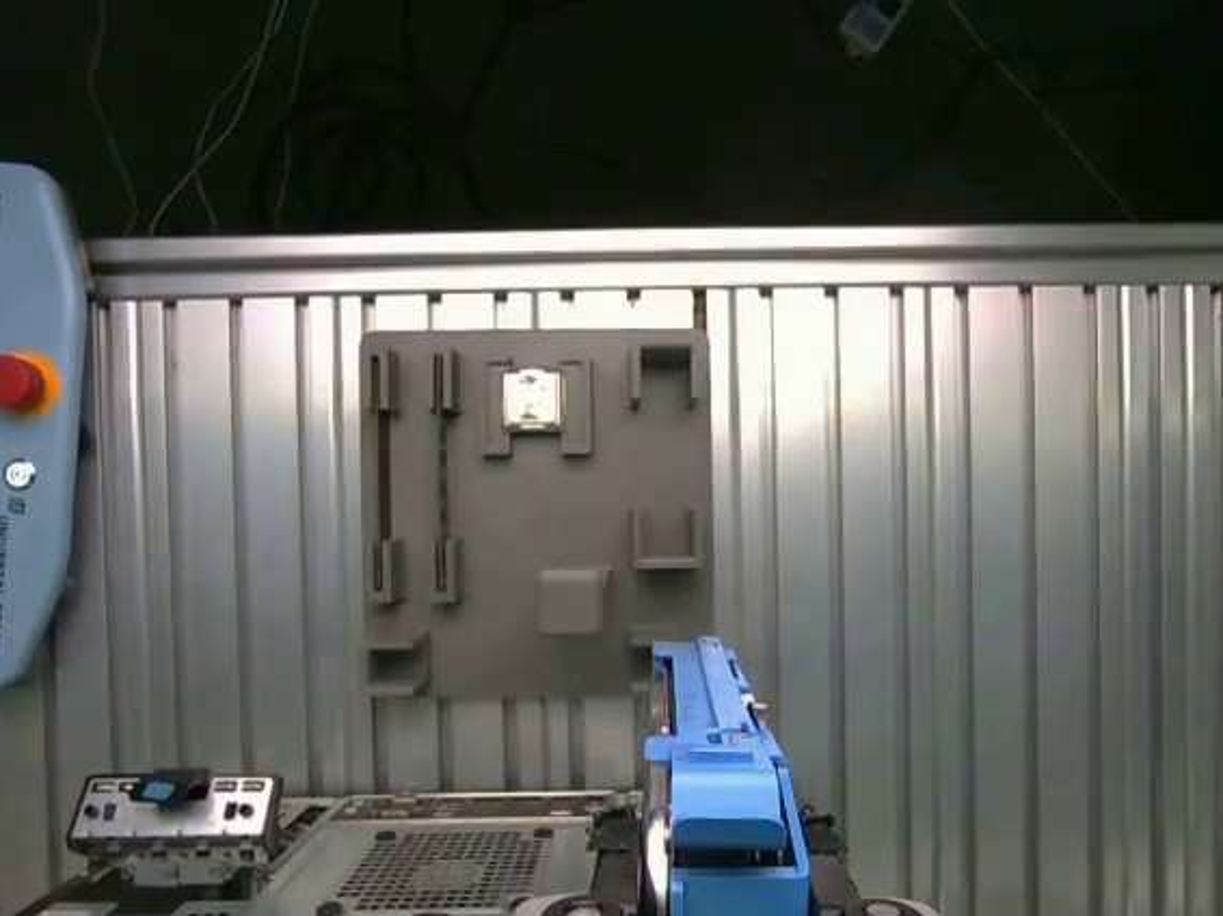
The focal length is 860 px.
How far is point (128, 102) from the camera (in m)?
1.321
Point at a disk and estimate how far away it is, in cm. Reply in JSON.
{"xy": [720, 822], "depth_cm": 13.0}
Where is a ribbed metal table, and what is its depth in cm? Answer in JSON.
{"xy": [1001, 543], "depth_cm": 51.7}
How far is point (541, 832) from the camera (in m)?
0.441
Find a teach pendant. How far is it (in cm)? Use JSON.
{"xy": [7, 433], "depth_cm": 46.8}
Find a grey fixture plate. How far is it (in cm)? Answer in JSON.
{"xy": [536, 508], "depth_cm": 50.2}
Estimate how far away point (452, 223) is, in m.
1.316
